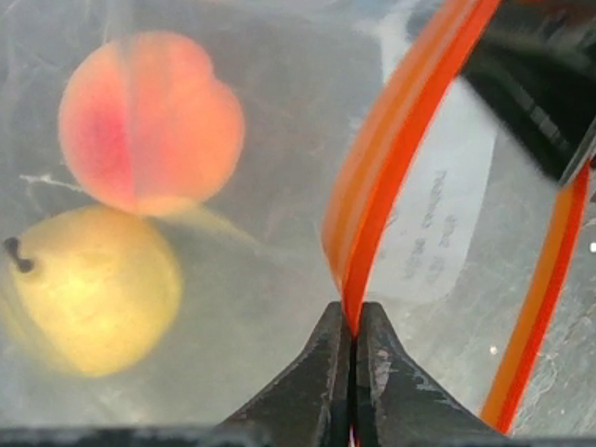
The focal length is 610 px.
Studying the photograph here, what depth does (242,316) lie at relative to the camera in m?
0.344

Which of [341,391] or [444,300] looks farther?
[444,300]

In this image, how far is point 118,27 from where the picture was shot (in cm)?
33.2

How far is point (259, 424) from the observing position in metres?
0.077

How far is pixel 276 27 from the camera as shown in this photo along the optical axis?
1.122ft

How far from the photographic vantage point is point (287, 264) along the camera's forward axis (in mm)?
348

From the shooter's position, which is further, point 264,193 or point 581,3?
point 264,193

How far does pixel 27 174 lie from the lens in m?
0.327

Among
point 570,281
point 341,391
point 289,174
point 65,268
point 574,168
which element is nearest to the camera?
point 341,391

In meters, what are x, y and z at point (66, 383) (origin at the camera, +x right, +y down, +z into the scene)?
(-0.119, 0.083, 0.330)

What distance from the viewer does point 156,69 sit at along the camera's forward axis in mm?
333

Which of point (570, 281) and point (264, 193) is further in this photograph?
point (570, 281)

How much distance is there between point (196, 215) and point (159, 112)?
58 millimetres

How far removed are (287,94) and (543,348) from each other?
225mm

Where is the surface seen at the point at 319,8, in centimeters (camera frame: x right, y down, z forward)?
(1.2, -12.1, 34.6)

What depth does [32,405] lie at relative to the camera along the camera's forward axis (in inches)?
12.86

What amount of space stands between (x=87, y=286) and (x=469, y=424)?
27.9cm

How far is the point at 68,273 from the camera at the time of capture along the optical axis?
1.057 feet

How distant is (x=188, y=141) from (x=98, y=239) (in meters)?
0.069

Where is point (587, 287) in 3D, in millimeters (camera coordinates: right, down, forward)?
(190, 42, 383)

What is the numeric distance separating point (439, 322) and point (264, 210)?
0.411 ft

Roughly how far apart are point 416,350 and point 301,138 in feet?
0.467

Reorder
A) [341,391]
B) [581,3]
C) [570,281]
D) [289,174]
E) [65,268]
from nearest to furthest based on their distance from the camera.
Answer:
[341,391] → [581,3] → [65,268] → [289,174] → [570,281]
